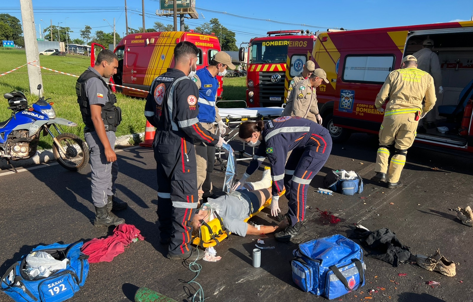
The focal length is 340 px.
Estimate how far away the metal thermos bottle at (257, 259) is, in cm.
319.9
